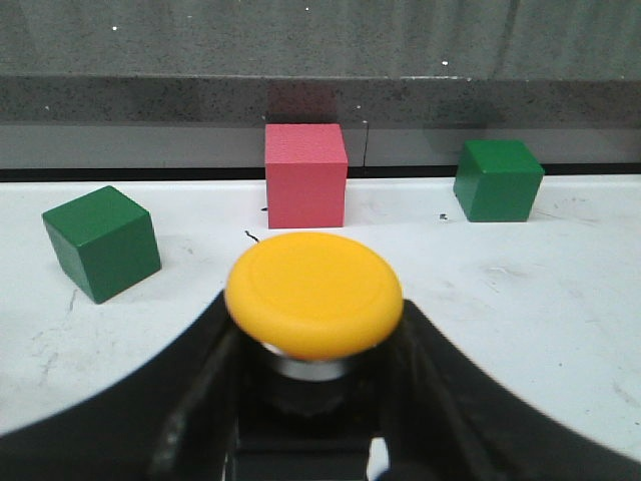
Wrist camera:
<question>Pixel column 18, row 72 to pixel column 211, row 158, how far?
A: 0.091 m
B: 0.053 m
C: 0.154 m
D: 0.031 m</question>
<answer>C</answer>
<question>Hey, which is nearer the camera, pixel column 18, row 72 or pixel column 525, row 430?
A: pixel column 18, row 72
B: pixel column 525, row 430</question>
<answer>B</answer>
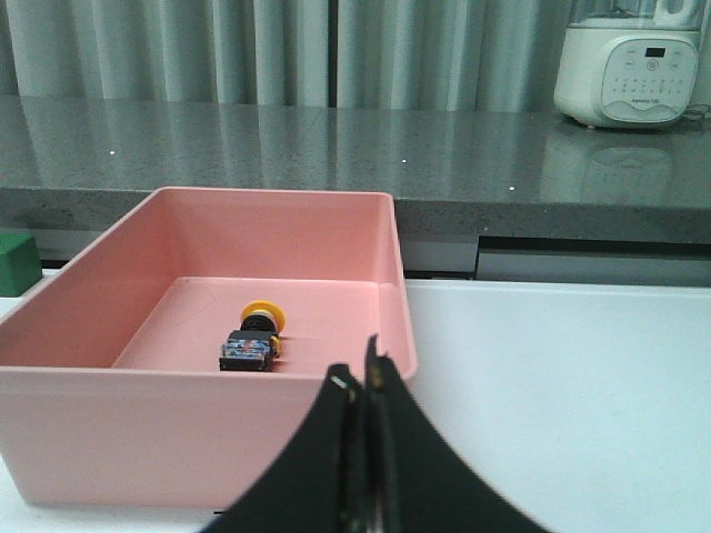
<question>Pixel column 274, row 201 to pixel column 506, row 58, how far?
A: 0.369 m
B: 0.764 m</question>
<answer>B</answer>
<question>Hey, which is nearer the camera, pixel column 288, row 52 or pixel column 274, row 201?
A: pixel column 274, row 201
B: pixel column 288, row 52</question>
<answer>A</answer>
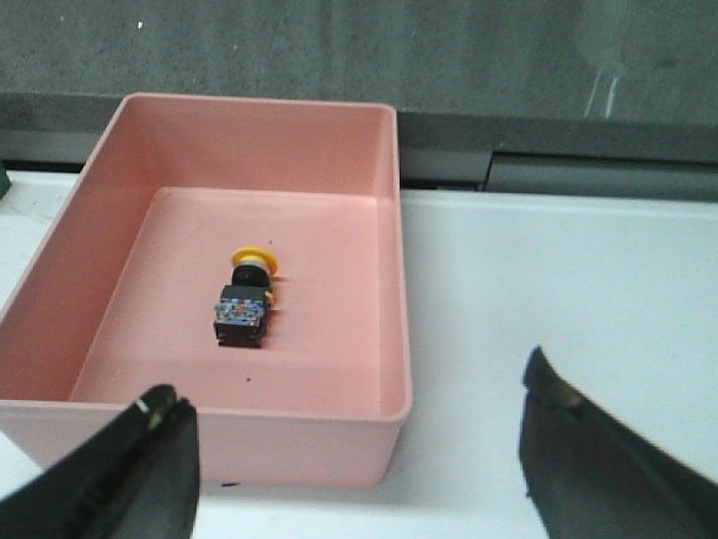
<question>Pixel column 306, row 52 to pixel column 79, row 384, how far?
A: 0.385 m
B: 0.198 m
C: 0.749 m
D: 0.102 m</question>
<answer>A</answer>
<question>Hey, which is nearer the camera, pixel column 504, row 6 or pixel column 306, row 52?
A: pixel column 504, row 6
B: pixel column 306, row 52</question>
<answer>B</answer>
